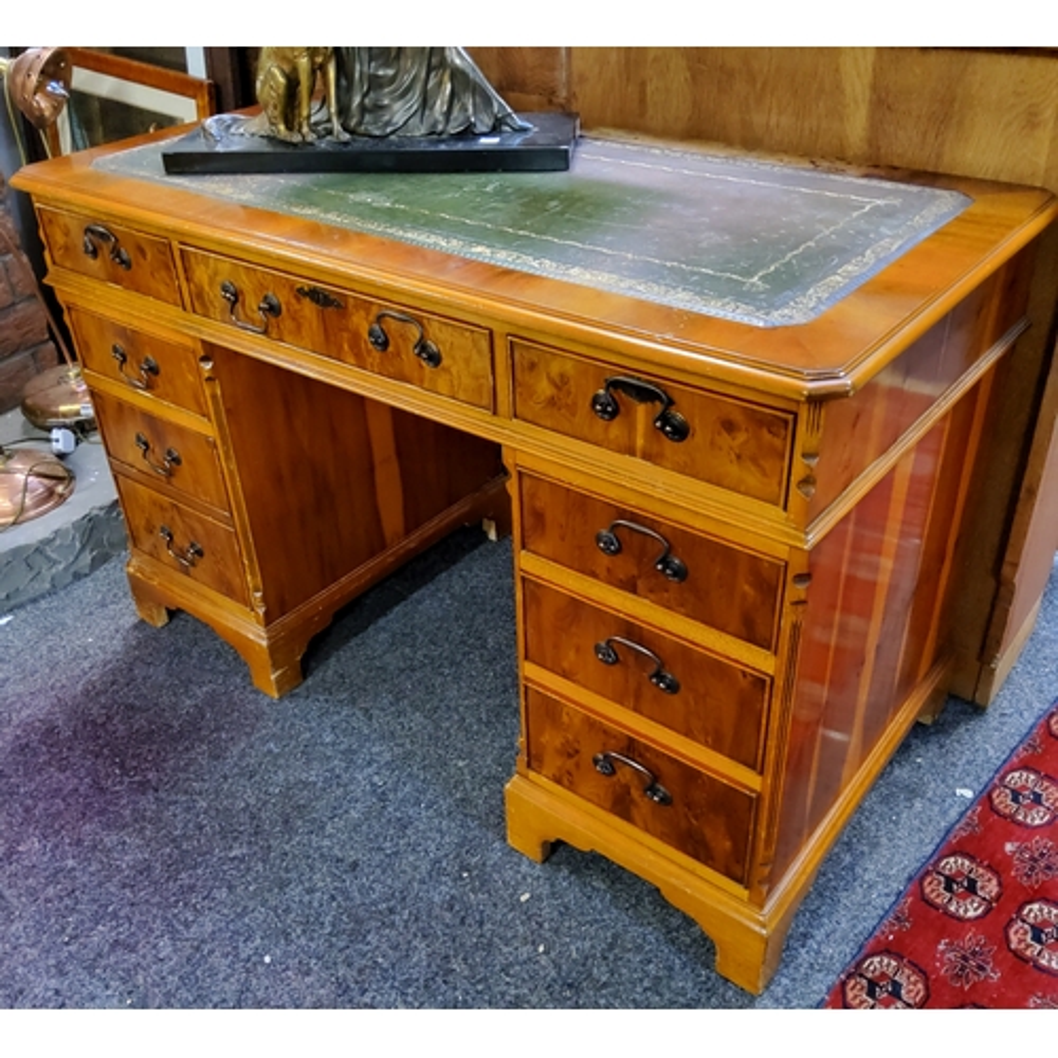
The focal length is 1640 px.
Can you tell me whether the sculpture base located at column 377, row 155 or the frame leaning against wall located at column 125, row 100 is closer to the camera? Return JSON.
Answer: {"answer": "sculpture base"}
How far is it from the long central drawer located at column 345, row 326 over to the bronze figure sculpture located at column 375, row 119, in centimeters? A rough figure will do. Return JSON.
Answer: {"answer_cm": 39}
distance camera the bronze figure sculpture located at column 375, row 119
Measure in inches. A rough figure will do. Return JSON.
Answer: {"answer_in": 92}
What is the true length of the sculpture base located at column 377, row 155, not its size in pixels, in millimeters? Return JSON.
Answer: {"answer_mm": 575}
